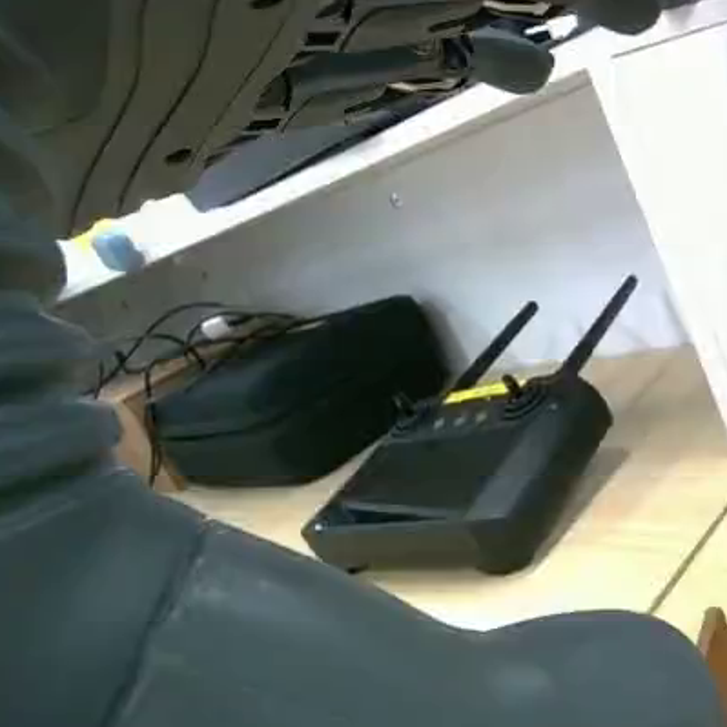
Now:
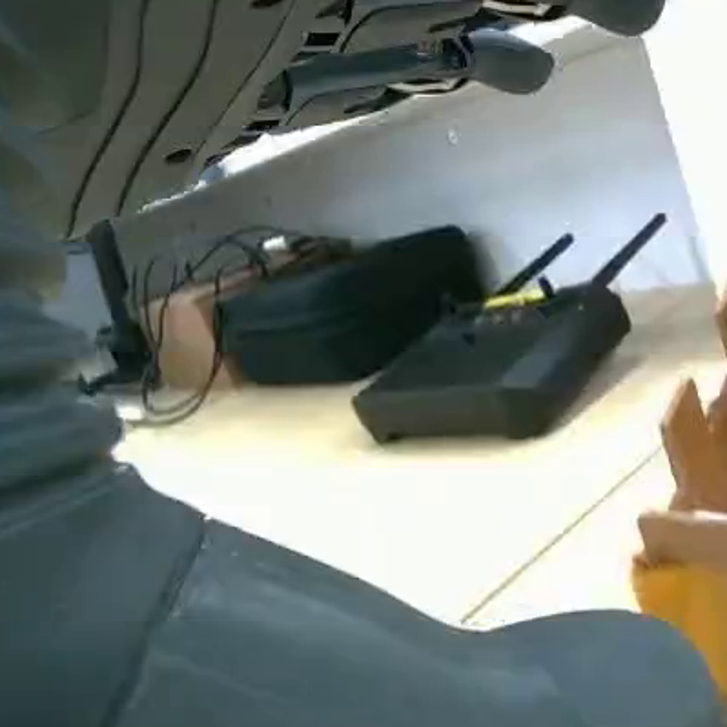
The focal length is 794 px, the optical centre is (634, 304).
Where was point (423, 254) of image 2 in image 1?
[373, 336]
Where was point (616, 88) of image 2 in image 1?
[575, 138]
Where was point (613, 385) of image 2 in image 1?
[598, 491]
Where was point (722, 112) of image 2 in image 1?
[698, 178]
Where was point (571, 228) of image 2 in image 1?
[534, 295]
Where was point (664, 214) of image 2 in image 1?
[634, 276]
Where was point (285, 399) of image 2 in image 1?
[233, 508]
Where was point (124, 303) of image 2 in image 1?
hidden
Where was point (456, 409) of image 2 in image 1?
[422, 542]
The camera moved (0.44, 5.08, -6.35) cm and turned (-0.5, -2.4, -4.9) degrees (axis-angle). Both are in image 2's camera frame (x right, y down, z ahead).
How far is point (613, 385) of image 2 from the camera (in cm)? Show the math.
Match in image 1: (598, 491)
Lens distortion: small
With the camera's turn undone = (598, 491) rotated by (0.5, 2.4, 4.9) degrees = (616, 481)
Shift in y = 481 − 385 = 96 px
Pixels from centre = 481 − 304 = 177 px
Depth = (focal length × move down − pixels from centre × move ahead) ÷ shift = (794 × 5.08 − 177 × (-6.35)) ÷ 96 = (4033.52 − (-1123.95)) ÷ 96 = 5157.47 ÷ 96 = 53.7 cm
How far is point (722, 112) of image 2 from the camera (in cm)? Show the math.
Match in image 1: (698, 178)
Lens distortion: small
With the camera's turn undone = (698, 178) rotated by (0.5, 2.4, 4.9) degrees = (743, 178)
Shift in y = 178 − 112 = 66 px
Pixels from centre = 178 − 304 = -126 px
Depth = (focal length × move down − pixels from centre × move ahead) ÷ shift = (794 × 5.08 − (-126) × (-6.35)) ÷ 66 = (4033.52 − 800.1) ÷ 66 = 3233.42 ÷ 66 = 49.0 cm
